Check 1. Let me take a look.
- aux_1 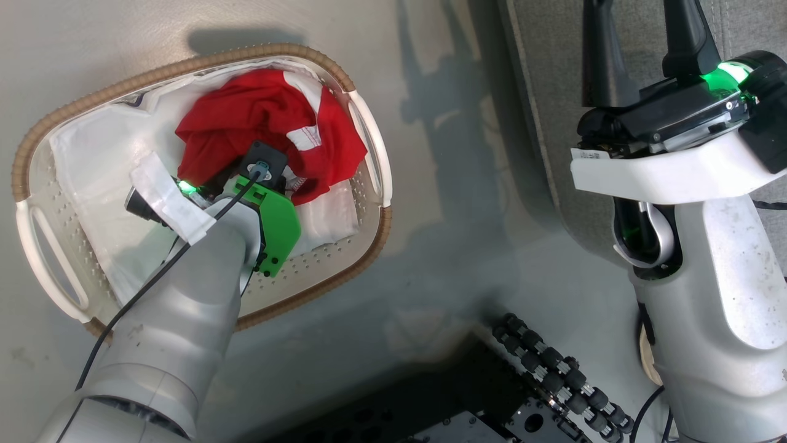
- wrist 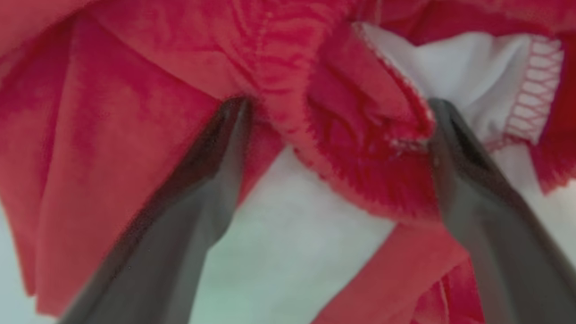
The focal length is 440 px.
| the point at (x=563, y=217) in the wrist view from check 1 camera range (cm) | 12.9 |
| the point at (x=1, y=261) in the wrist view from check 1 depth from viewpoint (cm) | 13.6 |
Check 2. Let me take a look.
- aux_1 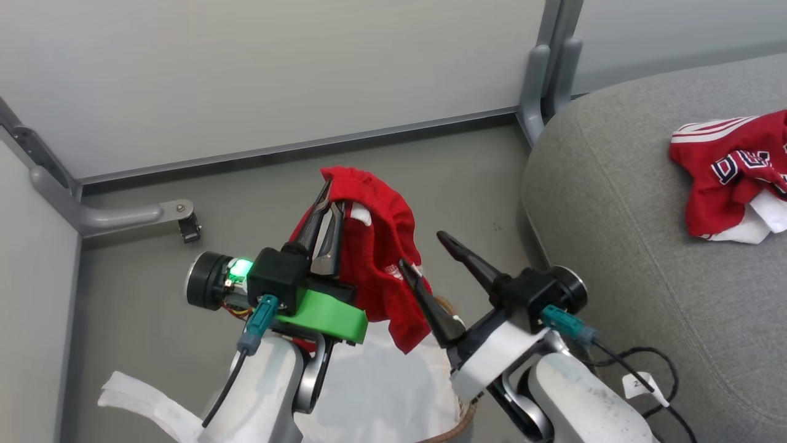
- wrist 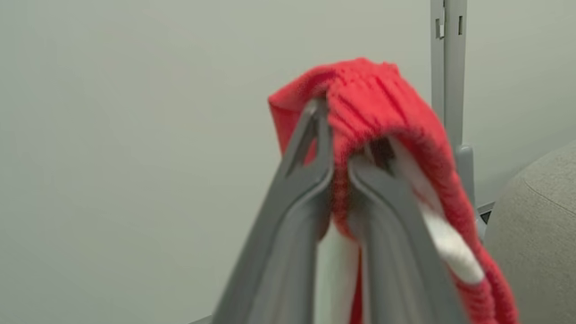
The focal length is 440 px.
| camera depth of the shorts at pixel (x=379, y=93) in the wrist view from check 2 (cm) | 8.8 |
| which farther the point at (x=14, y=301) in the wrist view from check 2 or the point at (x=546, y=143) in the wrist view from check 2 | point at (x=546, y=143) in the wrist view from check 2 |
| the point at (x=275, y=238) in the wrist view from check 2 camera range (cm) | 7.2 |
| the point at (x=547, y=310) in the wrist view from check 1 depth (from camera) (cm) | 6.0 |
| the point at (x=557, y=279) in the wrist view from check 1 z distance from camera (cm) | 6.0 |
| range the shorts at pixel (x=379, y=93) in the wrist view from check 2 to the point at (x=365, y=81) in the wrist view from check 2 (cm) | 0.4 |
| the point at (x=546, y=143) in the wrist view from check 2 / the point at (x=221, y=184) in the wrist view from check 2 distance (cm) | 71.7 |
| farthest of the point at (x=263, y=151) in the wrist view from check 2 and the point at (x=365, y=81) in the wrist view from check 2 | point at (x=263, y=151) in the wrist view from check 2 |
